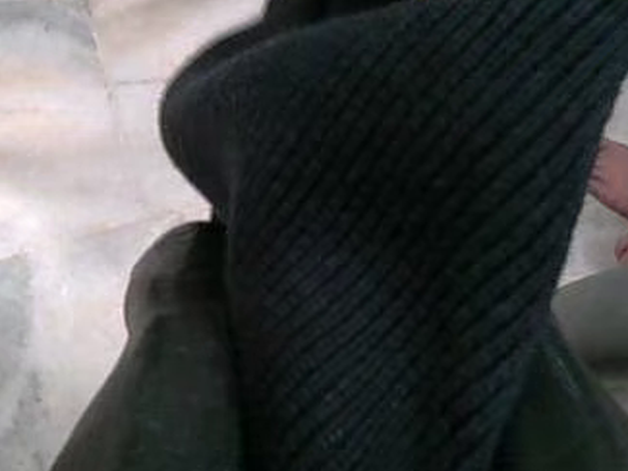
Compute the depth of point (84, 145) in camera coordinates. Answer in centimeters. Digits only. 90.3
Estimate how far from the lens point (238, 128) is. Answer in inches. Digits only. 2.6
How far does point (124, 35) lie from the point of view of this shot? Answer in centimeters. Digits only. 98.1
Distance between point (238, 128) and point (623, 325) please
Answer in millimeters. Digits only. 317
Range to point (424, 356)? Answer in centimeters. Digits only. 5.9
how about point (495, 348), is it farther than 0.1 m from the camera no
